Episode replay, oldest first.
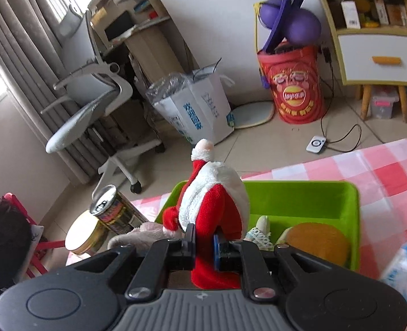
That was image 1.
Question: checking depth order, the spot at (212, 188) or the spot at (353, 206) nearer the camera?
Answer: The spot at (212, 188)

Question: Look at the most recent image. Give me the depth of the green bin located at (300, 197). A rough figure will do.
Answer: 231 mm

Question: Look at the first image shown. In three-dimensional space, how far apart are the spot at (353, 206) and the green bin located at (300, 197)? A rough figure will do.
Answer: 70 mm

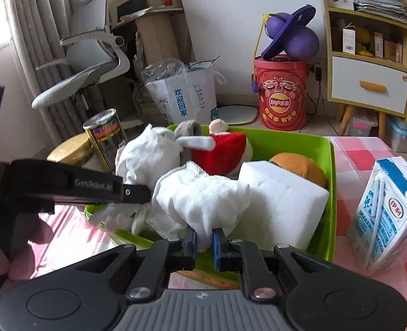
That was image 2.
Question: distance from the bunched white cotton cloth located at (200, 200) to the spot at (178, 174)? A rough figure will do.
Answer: 43 mm

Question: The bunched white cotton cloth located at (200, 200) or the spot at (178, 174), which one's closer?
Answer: The bunched white cotton cloth located at (200, 200)

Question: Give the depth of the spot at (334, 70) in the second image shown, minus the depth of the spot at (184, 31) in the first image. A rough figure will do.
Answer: -391 mm

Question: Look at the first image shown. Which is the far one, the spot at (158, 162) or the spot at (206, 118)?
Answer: The spot at (158, 162)

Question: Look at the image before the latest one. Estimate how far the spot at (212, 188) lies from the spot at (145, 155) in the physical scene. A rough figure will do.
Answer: 1287 mm

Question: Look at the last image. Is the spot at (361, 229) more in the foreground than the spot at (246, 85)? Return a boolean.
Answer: True

